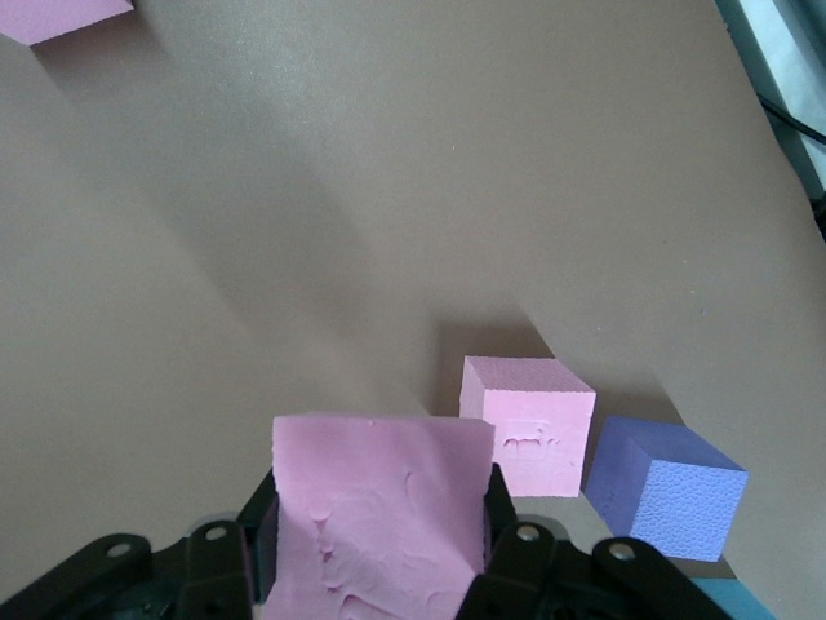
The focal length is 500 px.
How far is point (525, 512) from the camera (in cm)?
34.5
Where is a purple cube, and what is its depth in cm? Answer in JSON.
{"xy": [664, 487], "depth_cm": 27.9}
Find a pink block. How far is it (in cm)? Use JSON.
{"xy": [537, 403], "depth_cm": 26.3}
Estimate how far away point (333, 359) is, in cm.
31.0
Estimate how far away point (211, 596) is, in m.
0.086
